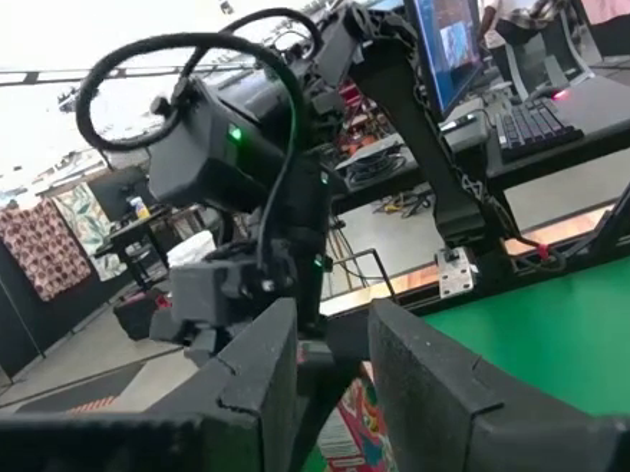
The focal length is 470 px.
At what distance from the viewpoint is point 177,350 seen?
3.60m

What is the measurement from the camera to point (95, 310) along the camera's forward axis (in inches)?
228.41

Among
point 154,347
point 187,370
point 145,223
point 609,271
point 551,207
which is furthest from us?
point 145,223

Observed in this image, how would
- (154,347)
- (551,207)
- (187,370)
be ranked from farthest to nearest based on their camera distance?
1. (154,347)
2. (187,370)
3. (551,207)

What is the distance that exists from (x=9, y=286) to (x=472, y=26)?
18.275 ft

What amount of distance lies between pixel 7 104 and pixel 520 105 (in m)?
5.78

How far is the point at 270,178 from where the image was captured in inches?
11.41

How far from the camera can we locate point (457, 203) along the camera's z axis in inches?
25.12

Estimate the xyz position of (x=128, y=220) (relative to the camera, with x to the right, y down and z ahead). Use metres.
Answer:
(-1.846, -0.156, 4.490)

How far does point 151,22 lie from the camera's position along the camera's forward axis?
4.93m

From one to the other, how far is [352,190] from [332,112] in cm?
80.9

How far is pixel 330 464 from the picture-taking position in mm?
373

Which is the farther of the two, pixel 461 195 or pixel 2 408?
pixel 2 408

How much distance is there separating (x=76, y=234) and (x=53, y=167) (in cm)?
87.7

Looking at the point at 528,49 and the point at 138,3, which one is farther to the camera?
the point at 138,3

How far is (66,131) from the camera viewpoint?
5.57 metres

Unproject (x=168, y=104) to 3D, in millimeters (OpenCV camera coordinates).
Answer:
(-90, -81, 281)

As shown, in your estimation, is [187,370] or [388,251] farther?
[388,251]

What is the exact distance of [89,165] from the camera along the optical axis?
18.610 ft

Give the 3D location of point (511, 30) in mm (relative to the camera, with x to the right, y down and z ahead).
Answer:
(1373, -1441, 3315)

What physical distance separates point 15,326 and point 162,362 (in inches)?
106.46

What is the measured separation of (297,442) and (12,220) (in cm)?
612.9

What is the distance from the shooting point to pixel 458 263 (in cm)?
78.5
